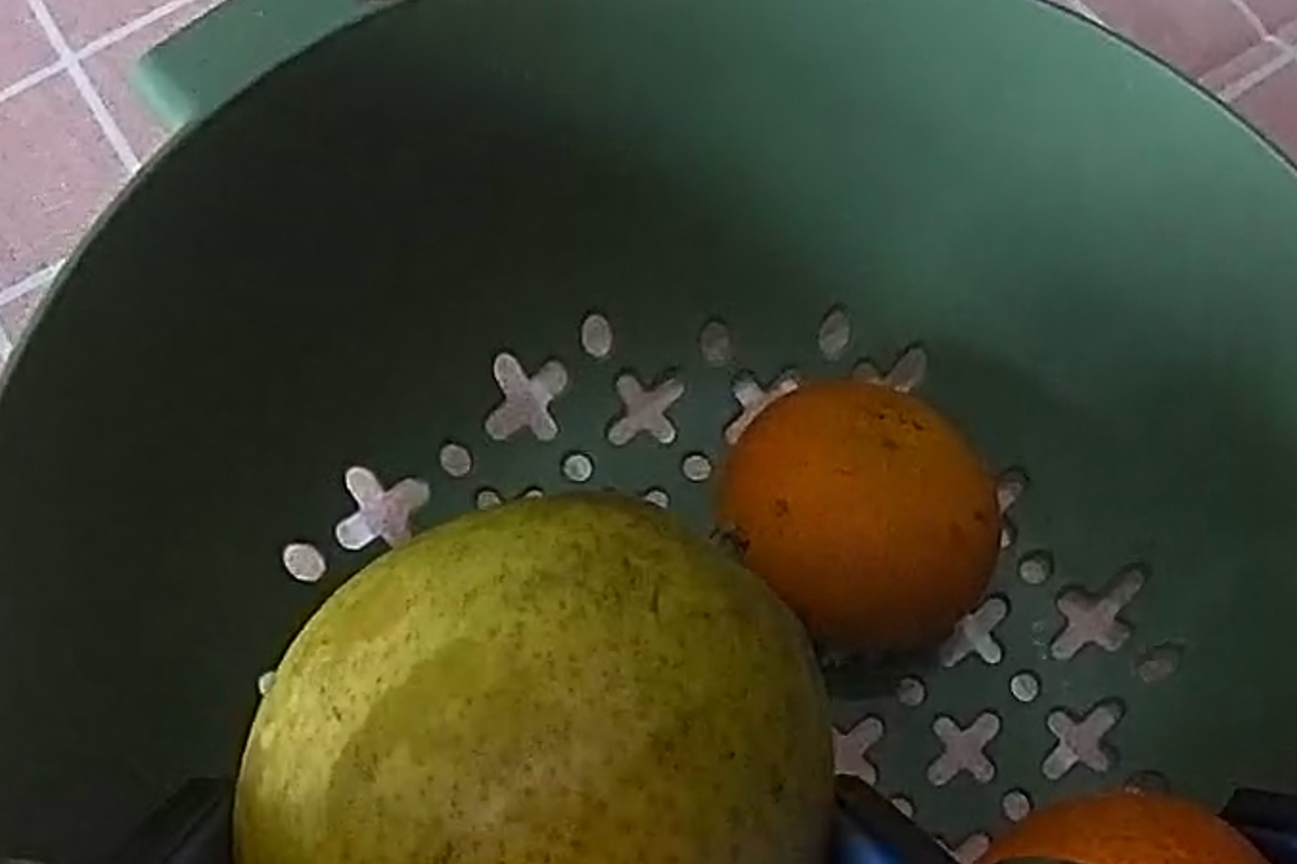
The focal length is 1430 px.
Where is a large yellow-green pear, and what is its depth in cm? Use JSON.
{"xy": [533, 767], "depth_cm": 11.5}
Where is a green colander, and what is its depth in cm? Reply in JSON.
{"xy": [470, 240], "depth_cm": 21.3}
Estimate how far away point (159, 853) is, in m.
0.118
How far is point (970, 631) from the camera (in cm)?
22.9
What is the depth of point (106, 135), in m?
0.266
